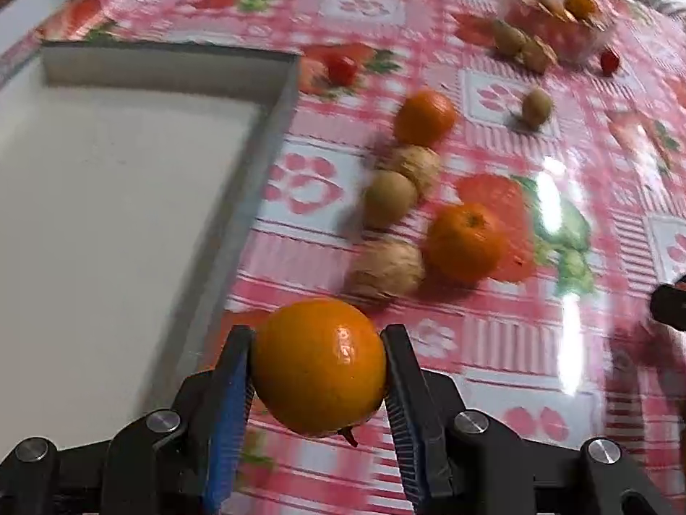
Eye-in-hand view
(1) What is the true 3D distance from the cherry tomato at (343,69) to the orange at (319,356) (m)?
Solution: 0.240 meters
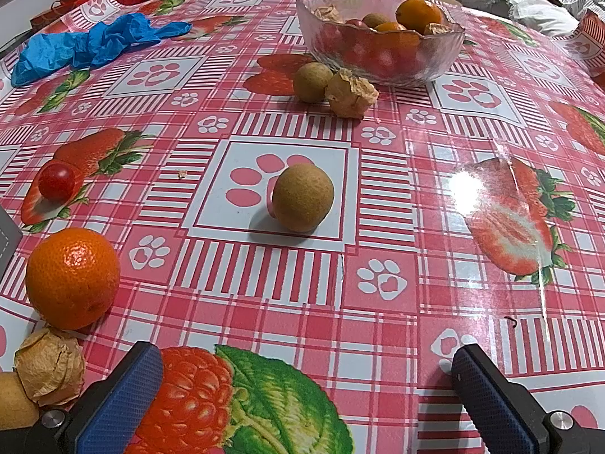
(2) What is the true 3D distance from the orange at (73,271) to the red cherry tomato at (57,177) (m)?
Solution: 0.089 meters
